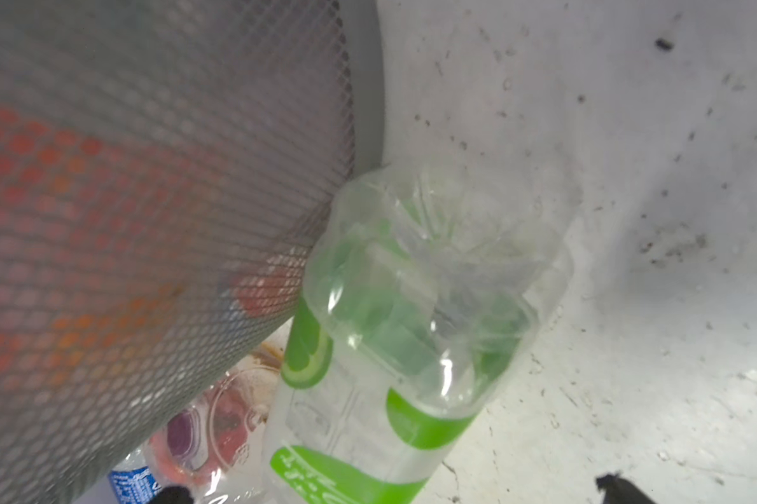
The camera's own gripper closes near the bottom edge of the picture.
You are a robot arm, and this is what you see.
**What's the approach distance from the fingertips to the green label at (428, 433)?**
Approx. 0.7 centimeters.

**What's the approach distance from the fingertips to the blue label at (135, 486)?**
Approx. 13.6 centimeters.

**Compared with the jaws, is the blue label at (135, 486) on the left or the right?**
Left, no doubt.

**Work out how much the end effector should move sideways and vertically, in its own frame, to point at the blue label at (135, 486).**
You'd move 17.4 centimeters to the left and 17.7 centimeters down.

